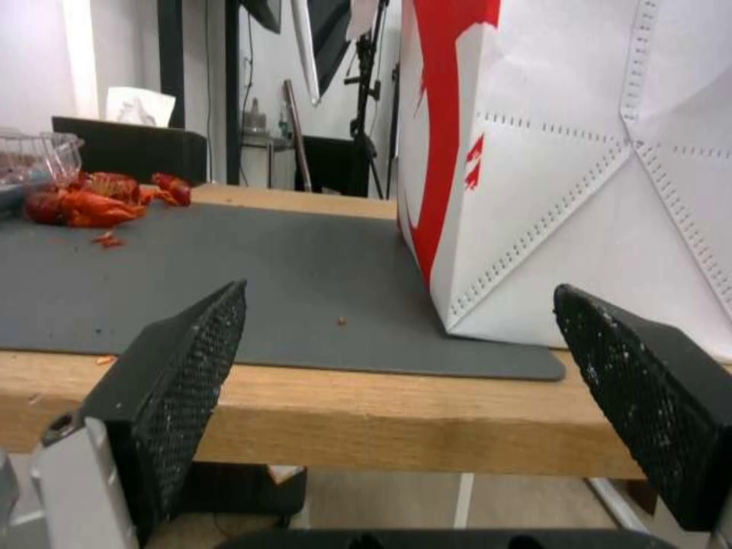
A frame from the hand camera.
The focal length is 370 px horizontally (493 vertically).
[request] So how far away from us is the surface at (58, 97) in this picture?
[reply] roughly 679 millimetres
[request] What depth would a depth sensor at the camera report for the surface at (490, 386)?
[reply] roughly 149 millimetres
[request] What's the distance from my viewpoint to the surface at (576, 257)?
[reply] roughly 183 millimetres
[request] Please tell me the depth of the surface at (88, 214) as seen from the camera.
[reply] roughly 340 millimetres
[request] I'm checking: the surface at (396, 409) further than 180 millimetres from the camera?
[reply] nope
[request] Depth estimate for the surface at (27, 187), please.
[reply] roughly 334 millimetres
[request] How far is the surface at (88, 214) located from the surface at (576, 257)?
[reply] roughly 395 millimetres
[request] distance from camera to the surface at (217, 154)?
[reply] roughly 1284 millimetres
